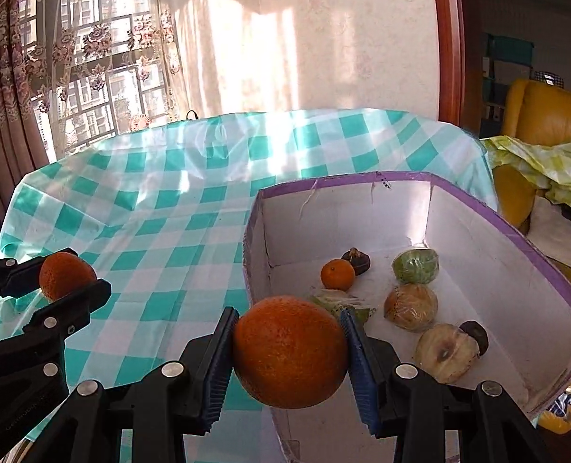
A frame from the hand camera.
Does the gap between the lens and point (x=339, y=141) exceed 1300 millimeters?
no

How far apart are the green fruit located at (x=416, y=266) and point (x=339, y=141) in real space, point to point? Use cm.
Roughly 40.6 centimeters in a straight line.

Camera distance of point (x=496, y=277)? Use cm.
Somewhere near 25.3 centimeters.

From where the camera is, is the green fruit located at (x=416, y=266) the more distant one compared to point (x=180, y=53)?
no

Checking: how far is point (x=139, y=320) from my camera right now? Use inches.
Around 13.1 inches.

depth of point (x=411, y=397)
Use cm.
Depth: 6.3 centimeters.

